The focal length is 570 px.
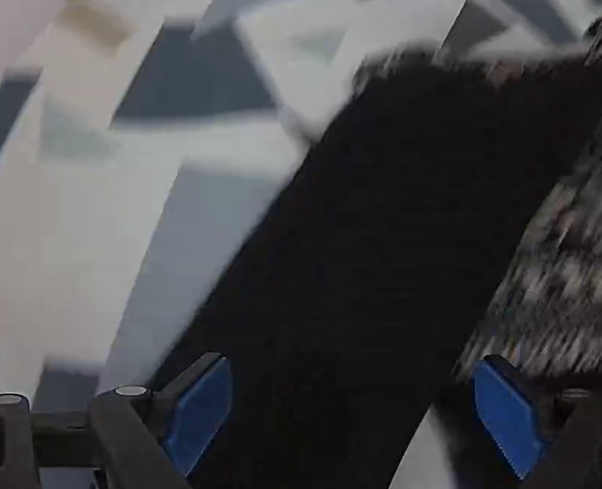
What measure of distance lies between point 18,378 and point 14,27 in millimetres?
314

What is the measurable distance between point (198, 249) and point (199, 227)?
0.053 ft

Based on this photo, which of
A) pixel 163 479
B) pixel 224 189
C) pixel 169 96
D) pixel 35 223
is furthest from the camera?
pixel 169 96

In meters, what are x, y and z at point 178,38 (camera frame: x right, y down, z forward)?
(-0.108, -0.174, 0.462)

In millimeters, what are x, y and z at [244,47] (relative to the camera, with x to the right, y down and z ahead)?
(-50, -166, 467)

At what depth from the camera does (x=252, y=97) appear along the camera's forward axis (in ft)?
1.38

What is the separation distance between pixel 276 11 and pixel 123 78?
178mm

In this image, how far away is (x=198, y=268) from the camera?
312 mm

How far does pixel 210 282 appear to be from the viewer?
30.7 centimetres

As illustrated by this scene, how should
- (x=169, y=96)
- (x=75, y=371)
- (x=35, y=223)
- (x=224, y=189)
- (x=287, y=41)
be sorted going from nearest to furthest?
(x=75, y=371)
(x=35, y=223)
(x=224, y=189)
(x=169, y=96)
(x=287, y=41)

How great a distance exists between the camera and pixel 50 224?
30.9 cm

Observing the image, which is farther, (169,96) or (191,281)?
(169,96)

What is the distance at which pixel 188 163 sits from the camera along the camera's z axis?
367 millimetres

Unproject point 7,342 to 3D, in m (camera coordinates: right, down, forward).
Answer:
(-0.147, 0.049, 0.257)

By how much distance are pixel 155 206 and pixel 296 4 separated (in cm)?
29.9

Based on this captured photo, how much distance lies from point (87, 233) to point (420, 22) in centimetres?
41.4

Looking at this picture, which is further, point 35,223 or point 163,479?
point 35,223

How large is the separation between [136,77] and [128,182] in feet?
0.38

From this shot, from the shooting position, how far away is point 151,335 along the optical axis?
0.28 m

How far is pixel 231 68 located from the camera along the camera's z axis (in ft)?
1.46

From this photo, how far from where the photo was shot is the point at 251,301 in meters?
0.28

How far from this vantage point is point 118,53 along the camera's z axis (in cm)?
43.5
